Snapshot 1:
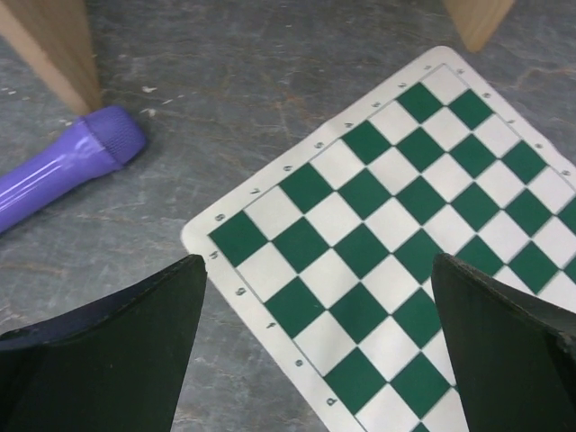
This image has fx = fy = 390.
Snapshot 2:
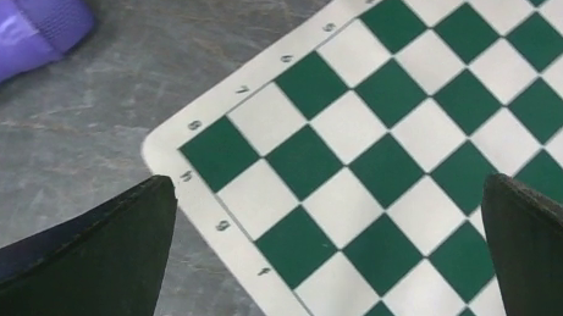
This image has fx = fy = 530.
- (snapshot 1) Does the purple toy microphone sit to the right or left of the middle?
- Left
